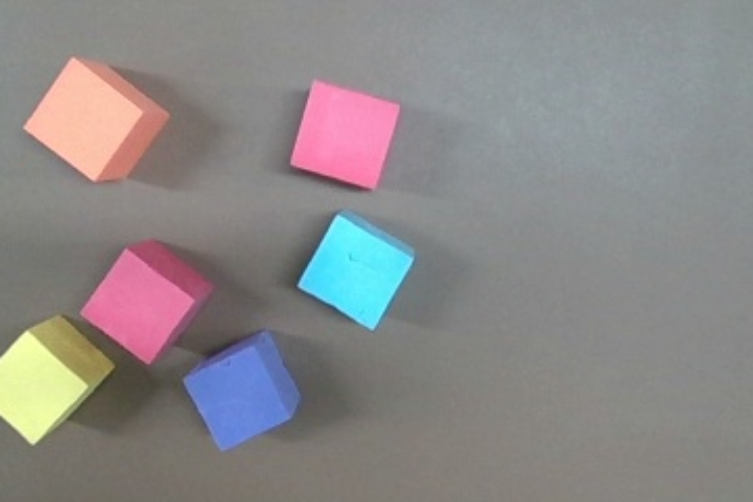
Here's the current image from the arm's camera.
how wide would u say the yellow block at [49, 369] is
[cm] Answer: 8.1cm, roughly.
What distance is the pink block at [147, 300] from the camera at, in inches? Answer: It's about 22.2in away.
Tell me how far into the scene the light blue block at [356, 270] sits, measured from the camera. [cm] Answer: It's roughly 55.6cm from the lens.
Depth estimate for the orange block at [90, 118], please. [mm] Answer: Around 534mm.
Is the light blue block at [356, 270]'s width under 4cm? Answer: No.
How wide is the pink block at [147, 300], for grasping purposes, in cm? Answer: 6.5cm or so.
